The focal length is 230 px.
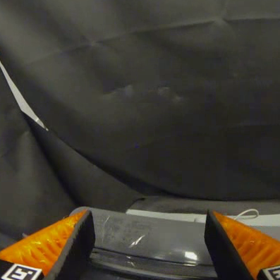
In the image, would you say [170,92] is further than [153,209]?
No

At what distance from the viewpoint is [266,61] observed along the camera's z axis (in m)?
0.50

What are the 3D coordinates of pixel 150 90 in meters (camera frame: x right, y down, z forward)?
(0.028, -0.155, 0.619)

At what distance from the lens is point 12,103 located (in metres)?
0.59

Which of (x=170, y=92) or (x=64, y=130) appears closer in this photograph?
(x=170, y=92)

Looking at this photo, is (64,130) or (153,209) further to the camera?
(153,209)

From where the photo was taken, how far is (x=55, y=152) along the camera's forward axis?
730 millimetres

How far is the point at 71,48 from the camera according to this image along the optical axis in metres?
0.53

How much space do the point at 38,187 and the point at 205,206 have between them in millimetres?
618

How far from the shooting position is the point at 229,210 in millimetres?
797

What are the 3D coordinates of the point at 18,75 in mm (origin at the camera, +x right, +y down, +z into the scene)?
(-347, -202, 568)

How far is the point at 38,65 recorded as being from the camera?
0.55 m

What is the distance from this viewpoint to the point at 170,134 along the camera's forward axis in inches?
27.29

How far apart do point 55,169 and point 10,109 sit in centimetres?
28.9

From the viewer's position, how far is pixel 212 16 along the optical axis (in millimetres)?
454

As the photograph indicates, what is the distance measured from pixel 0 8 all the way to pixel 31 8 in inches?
3.54

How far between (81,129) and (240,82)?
502 mm

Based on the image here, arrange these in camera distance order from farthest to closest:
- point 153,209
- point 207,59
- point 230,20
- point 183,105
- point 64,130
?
point 153,209
point 64,130
point 183,105
point 207,59
point 230,20

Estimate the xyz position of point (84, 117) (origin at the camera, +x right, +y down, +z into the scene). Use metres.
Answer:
(-0.167, -0.077, 0.684)

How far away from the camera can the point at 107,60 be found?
22.18 inches

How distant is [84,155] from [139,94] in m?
0.33

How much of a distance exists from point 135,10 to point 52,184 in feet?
2.23

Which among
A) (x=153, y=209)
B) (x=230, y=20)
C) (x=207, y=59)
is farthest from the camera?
(x=153, y=209)
